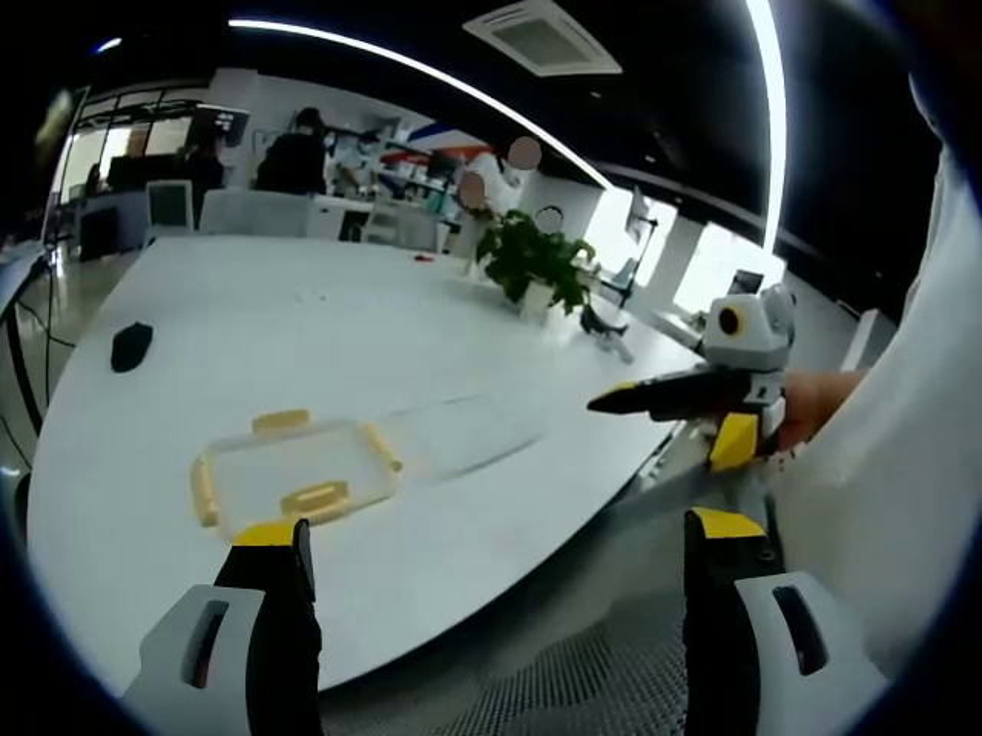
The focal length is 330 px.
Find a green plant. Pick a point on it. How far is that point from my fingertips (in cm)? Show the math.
Where the fingertips would meet: pixel (492, 495), depth ≈ 12.4 cm
Green plant: pixel (523, 253), depth ≈ 83.1 cm
Forward = object depth - fingertip depth = 83.1 - 12.4 = 70.7 cm
Right of the fingertips ≈ 6.9 cm
Down from the fingertips ≈ -36.1 cm
Straight-line distance = √(forward² + right² + down²) = √(70.7² + 6.9² + (-36.1)²) = 79.7 cm
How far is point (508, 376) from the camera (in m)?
0.567
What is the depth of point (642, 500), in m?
0.323
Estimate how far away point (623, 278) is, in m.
2.243
